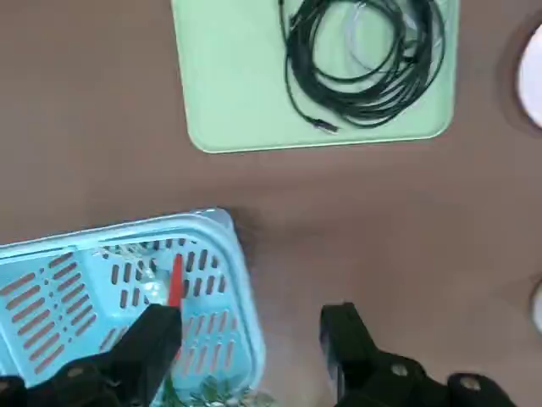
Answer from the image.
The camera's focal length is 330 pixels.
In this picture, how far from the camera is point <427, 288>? Looks like 54.4 cm.
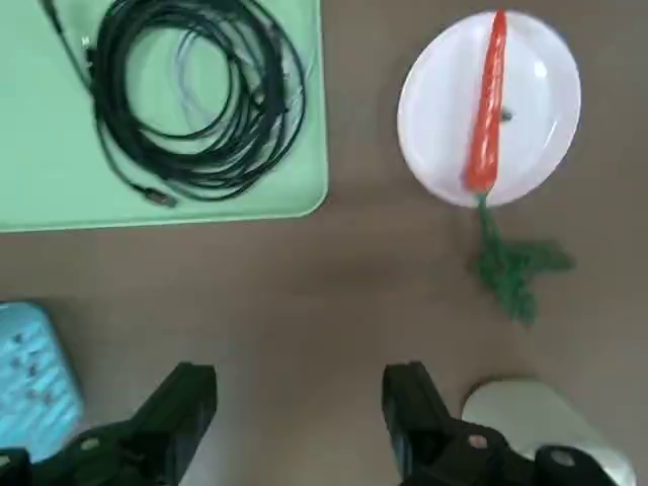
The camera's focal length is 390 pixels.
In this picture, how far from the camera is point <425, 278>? Looks like 45.3 cm.
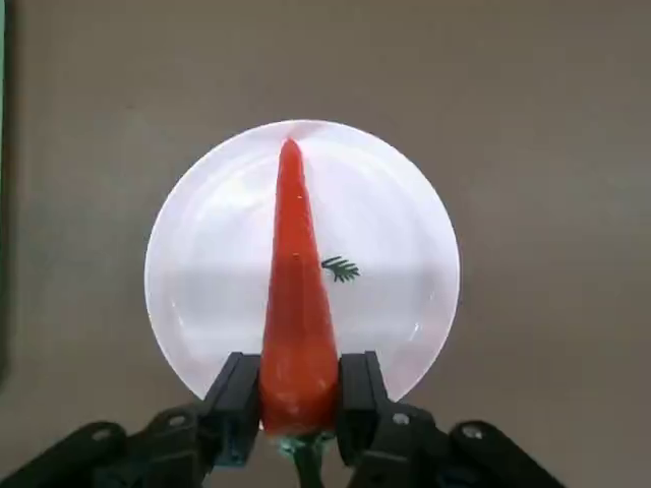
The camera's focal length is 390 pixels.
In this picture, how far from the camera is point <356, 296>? Looks like 24.9 cm.
